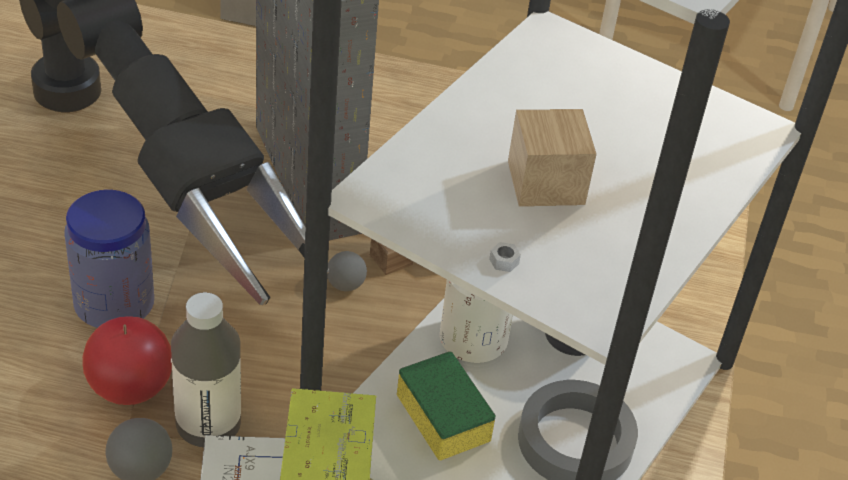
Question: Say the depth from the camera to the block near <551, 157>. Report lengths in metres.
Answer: 1.08 meters

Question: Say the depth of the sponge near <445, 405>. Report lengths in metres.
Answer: 1.29 meters

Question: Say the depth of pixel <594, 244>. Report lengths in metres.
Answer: 1.09 meters

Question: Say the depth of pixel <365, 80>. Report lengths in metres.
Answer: 1.36 meters

